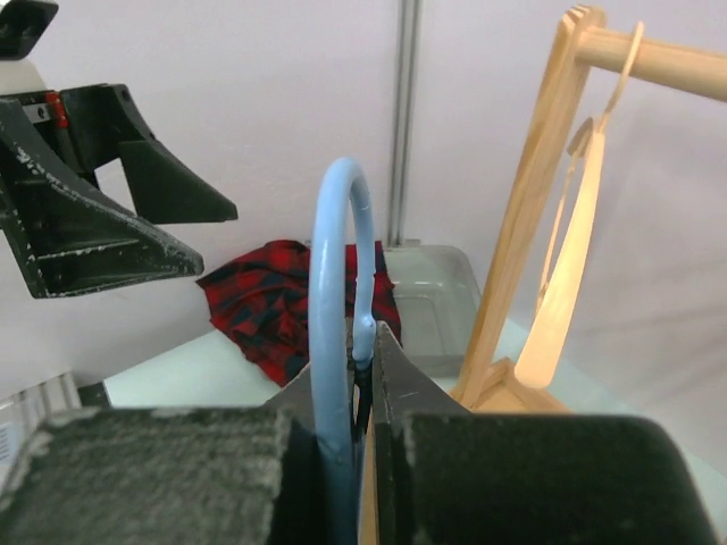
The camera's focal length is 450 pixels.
How much further from the camera does the surface at (636, 277) appear to be than the surface at (91, 95)? Measure in centimetres.
36.3

What's the depth of the surface at (458, 390) in this frame? Measure in centimetres.
66.9

Taking depth into account, what's the distance between the surface at (91, 95) and the surface at (431, 400)? Measure in centimetres.
31.7

Can you tell how far the surface at (577, 28) is from the camera? Measure in centimetres.
35.8

Distance of the surface at (431, 400) from camera < 10 cm?
Yes.

Find the depth of the surface at (710, 366). Measure in centimetres.
61.2

How much distance lies between the surface at (417, 252) and the surface at (636, 277), point to point? Measure in centimetres.
42.7

